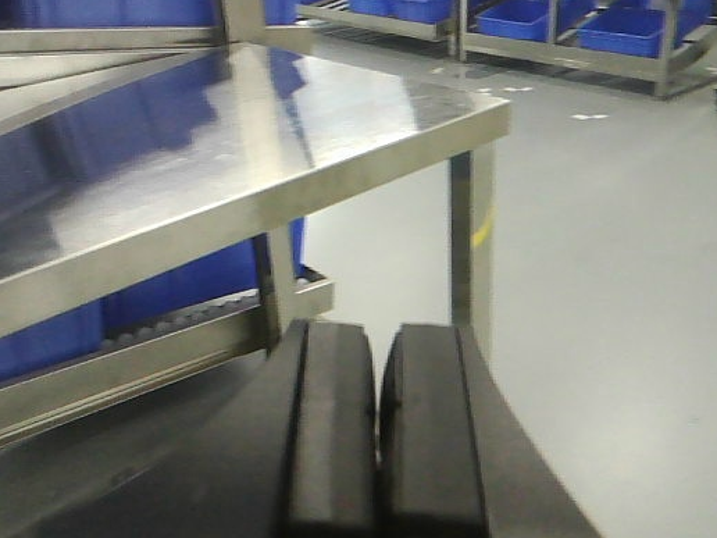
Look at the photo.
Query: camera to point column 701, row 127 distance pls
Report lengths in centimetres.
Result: 272.9 centimetres
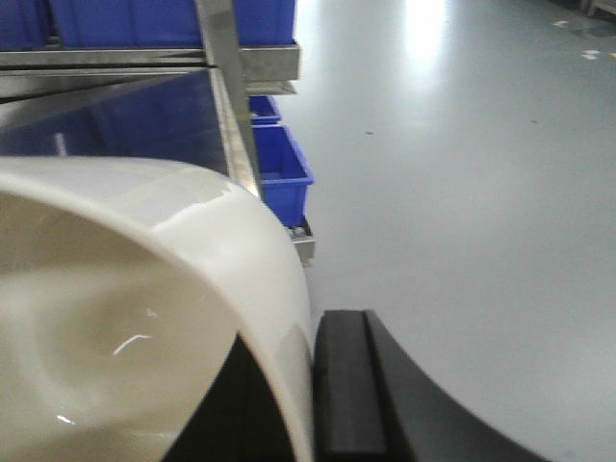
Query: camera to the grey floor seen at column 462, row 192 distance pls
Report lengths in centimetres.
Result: 175.7 centimetres
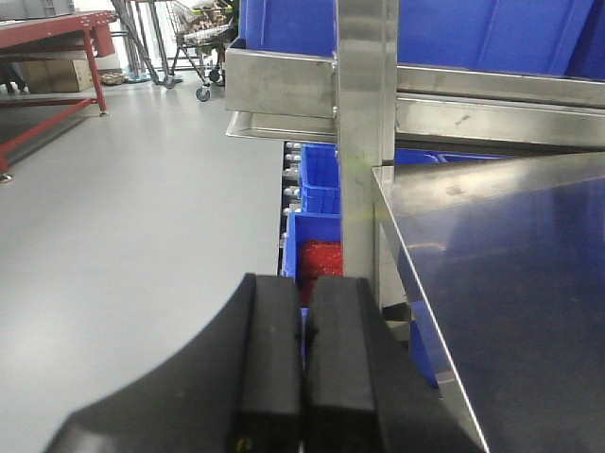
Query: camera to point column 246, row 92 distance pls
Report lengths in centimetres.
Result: 56.7 centimetres
